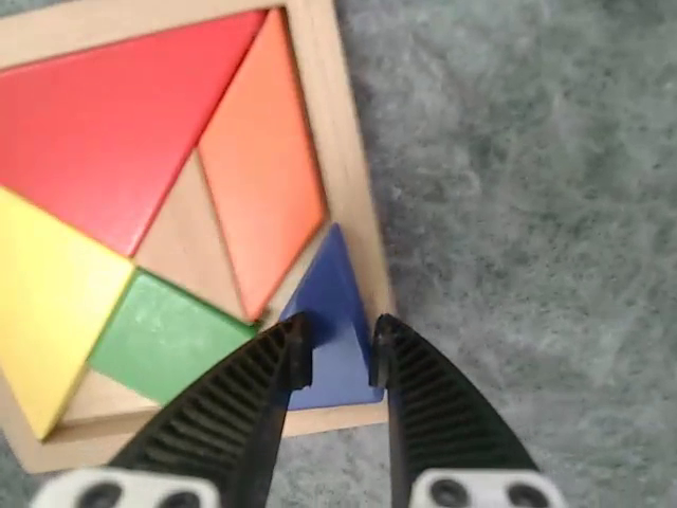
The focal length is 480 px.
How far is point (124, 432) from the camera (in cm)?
14.4
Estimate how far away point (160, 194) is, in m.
0.115
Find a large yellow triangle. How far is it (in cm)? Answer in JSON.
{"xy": [53, 296], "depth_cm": 12.4}
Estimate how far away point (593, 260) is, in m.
0.125
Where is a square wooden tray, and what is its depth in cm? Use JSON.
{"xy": [341, 159], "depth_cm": 11.3}
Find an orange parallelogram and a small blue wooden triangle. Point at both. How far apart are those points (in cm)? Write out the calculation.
Orange parallelogram: at (259, 169), depth ≈ 11.2 cm
Small blue wooden triangle: at (332, 284), depth ≈ 11.8 cm
Difference across the image ≈ 3.2 cm
Depth difference = 11.8 − 11.2 = 0.6 cm
Straight-line distance = √(difference across the image² + depth difference²) = √(3.2² + 0.6²) = 3.3 cm
